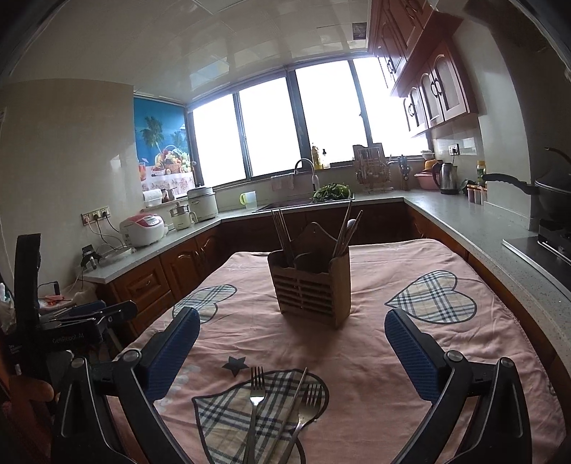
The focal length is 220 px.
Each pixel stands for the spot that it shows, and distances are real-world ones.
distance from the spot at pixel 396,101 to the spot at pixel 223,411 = 8.1 ft
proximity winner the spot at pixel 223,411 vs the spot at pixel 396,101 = the spot at pixel 223,411
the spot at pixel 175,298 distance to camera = 4.1 ft
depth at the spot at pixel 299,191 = 6.9 ft
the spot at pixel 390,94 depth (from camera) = 5.2 ft
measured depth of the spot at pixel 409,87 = 4.2 ft
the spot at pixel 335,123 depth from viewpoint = 6.7 ft
